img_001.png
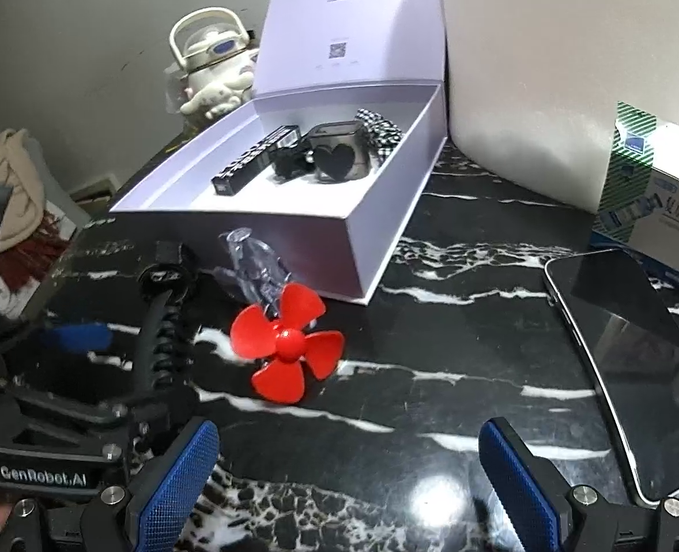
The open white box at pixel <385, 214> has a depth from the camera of 0.202m.
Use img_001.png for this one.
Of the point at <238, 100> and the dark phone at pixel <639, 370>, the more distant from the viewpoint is the point at <238, 100>.
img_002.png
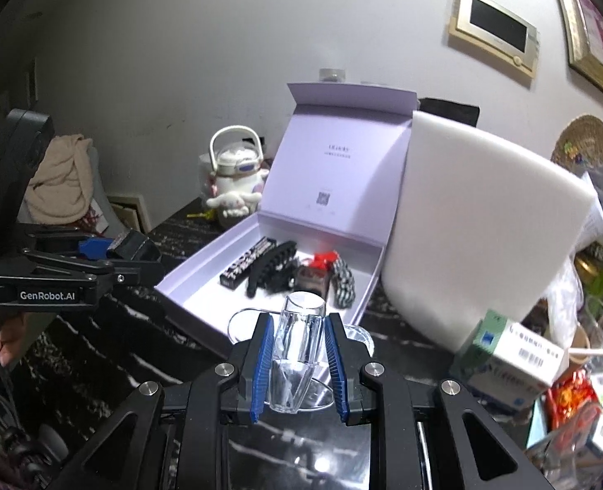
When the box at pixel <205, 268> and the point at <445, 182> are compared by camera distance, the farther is the box at pixel <205, 268>.
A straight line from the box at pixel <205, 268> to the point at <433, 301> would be 0.306m long.
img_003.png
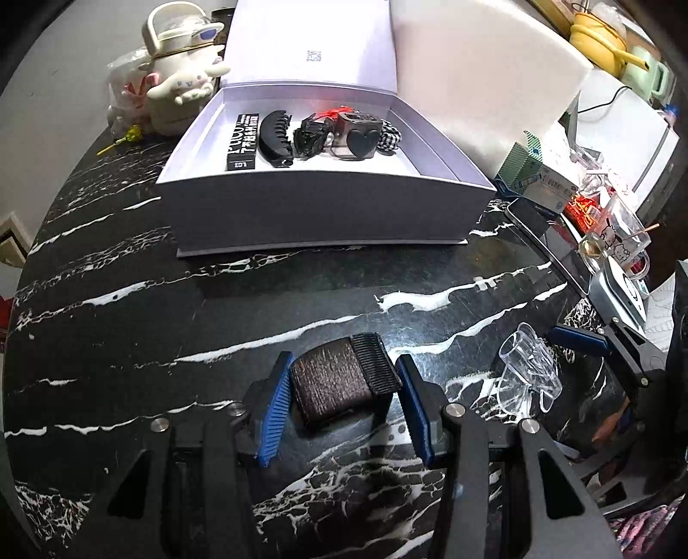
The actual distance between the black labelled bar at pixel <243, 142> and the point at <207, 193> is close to 0.120m.
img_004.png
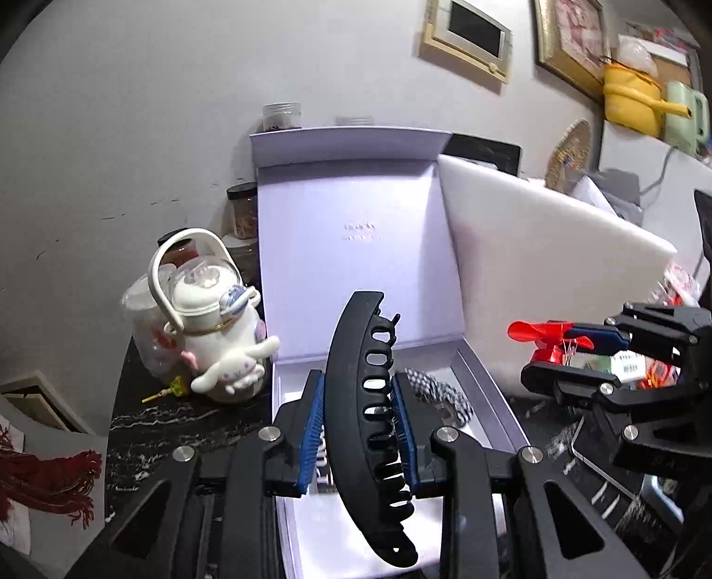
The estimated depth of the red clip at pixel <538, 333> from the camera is 0.131m.
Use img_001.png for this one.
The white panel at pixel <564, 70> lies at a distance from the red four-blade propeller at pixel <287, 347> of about 0.239m.
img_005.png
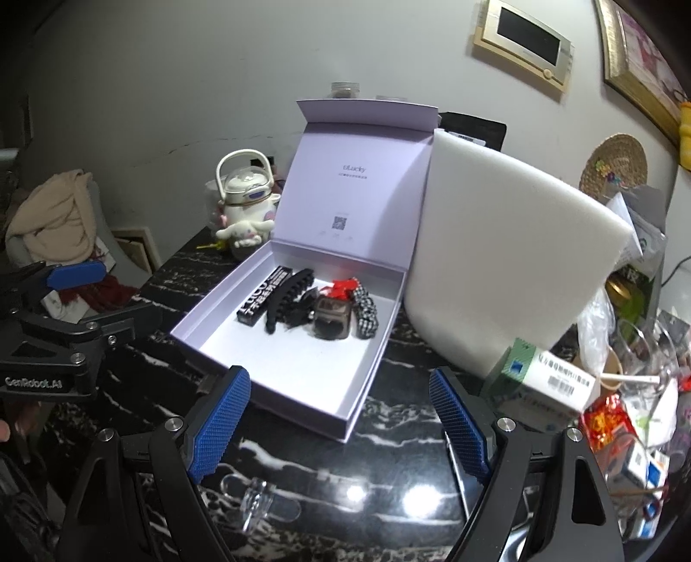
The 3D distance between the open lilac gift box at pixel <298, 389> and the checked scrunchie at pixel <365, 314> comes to 0.121m.
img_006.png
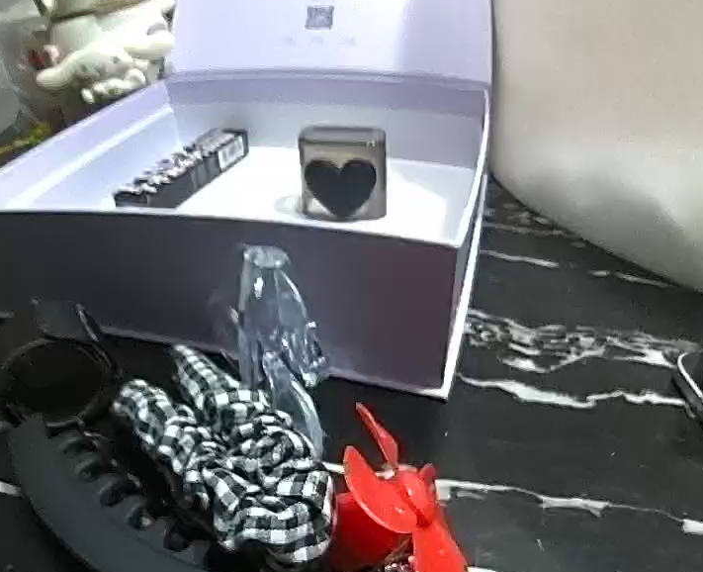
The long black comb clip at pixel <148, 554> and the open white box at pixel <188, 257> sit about 0.109m from each other.
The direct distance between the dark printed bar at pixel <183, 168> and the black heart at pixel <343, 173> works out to 0.099m.
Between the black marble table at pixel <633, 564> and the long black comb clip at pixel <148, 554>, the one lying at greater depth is the black marble table.
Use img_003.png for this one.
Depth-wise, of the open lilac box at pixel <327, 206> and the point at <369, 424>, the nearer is the point at <369, 424>.
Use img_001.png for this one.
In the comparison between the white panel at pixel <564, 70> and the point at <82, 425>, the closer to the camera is the point at <82, 425>.
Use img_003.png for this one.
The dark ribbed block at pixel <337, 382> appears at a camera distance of 0.089m.
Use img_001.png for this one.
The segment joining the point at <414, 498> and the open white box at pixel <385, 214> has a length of 0.148m.
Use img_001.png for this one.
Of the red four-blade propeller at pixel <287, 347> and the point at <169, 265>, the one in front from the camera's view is the red four-blade propeller at pixel <287, 347>.
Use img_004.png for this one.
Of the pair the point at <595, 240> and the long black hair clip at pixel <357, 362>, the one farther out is the point at <595, 240>.
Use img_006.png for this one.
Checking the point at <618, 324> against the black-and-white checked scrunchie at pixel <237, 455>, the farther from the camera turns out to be the point at <618, 324>.
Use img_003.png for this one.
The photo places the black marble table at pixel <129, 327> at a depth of 0.118m.
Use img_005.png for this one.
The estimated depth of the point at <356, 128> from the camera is 0.369m.
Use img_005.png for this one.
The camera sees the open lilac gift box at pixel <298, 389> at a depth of 0.280m.
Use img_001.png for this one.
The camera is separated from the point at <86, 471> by 0.081m.
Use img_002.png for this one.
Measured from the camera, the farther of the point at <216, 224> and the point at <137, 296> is the point at <216, 224>.
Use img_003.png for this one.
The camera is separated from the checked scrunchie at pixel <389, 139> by 0.246m.
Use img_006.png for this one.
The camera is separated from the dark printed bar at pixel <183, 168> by 0.341m.
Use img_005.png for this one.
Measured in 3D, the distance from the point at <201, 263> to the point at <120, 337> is 0.412m.
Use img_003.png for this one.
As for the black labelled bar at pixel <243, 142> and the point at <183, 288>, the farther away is the black labelled bar at pixel <243, 142>.
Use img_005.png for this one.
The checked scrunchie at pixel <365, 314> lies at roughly 0.326m from the camera.
